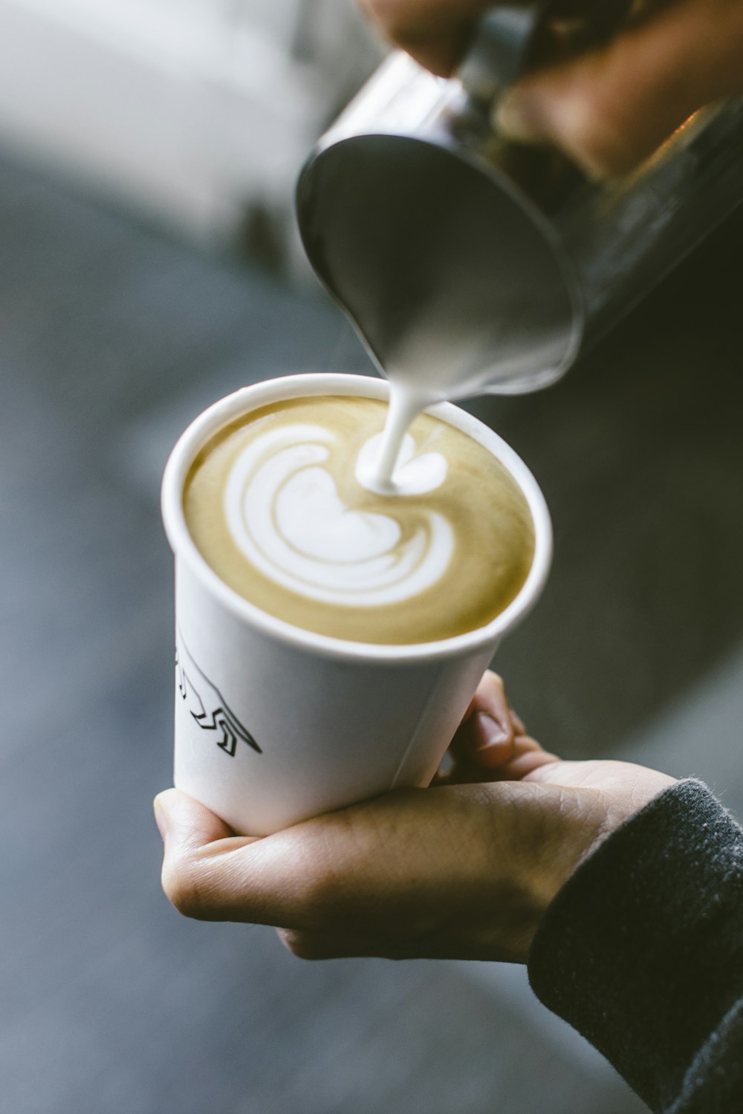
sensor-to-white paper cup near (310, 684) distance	29.4 centimetres
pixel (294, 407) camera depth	34.0 centimetres
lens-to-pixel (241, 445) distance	32.8 centimetres
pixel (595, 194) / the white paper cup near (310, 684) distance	11.6 centimetres
